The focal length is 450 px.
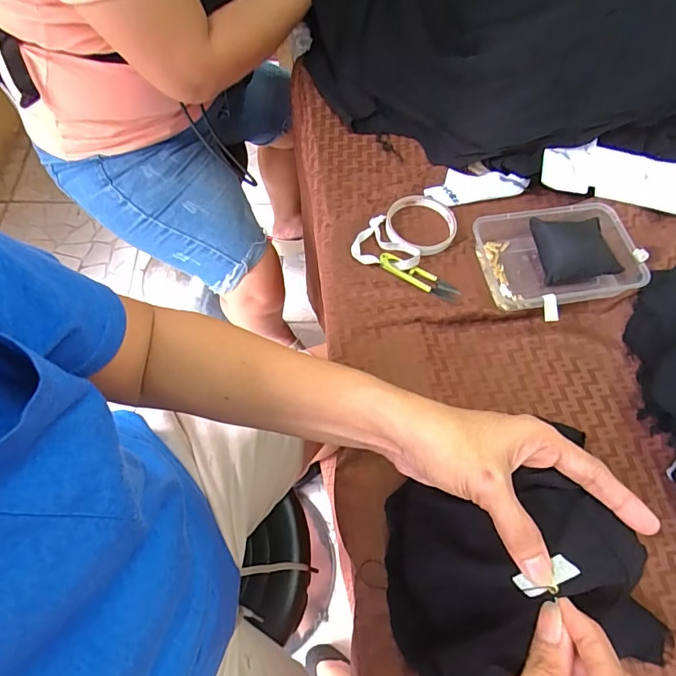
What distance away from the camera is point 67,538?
23.7cm

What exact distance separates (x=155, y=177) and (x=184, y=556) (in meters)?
0.586

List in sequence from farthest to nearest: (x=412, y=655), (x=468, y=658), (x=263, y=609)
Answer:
1. (x=263, y=609)
2. (x=412, y=655)
3. (x=468, y=658)

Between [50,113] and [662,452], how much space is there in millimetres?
886

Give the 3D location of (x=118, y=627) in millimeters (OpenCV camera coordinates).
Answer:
(-133, 176, 272)

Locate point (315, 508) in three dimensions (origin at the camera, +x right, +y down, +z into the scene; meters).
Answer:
(-0.050, 0.392, 1.019)

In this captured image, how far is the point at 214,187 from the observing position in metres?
0.753

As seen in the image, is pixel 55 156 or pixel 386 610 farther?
pixel 55 156

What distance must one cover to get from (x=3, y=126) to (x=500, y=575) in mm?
1804

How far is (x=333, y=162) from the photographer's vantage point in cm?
58.5

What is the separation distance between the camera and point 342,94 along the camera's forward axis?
24.92 inches

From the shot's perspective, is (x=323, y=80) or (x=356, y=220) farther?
(x=323, y=80)

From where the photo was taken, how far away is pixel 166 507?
359 mm

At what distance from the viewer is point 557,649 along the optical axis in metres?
0.228

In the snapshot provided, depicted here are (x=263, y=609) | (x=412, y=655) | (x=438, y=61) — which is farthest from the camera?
(x=438, y=61)

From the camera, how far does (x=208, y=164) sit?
773 mm

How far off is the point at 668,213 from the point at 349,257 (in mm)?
408

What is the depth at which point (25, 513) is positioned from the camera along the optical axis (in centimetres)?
22.4

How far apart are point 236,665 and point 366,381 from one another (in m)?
0.346

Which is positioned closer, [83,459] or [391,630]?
[83,459]

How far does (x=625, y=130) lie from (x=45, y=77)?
2.440ft

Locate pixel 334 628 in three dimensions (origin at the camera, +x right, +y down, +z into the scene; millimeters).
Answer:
(-6, 594, 904)

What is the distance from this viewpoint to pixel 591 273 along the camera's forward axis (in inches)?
19.69
